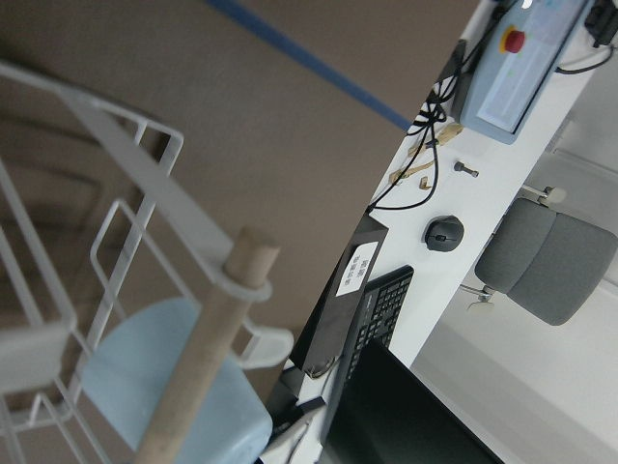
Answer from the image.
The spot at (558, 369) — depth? 211 cm.
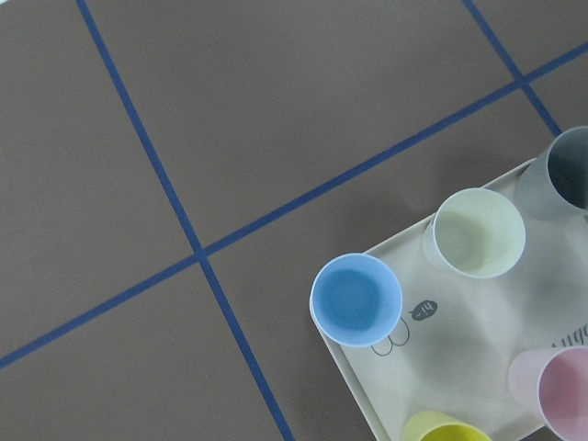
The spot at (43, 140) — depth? 49 cm.
